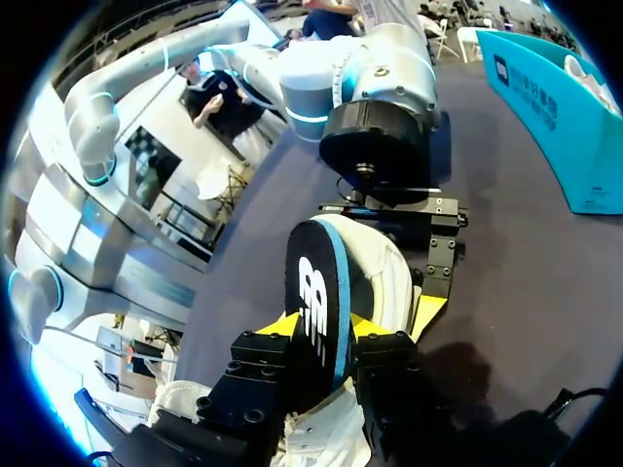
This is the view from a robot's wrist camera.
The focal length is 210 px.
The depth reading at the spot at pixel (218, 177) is 2118mm.
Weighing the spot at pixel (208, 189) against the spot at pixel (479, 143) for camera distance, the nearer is the spot at pixel (479, 143).
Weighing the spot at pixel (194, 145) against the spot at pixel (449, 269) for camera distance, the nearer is the spot at pixel (449, 269).
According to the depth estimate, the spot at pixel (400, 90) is 139mm from the camera.
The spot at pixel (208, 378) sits 248mm from the camera.
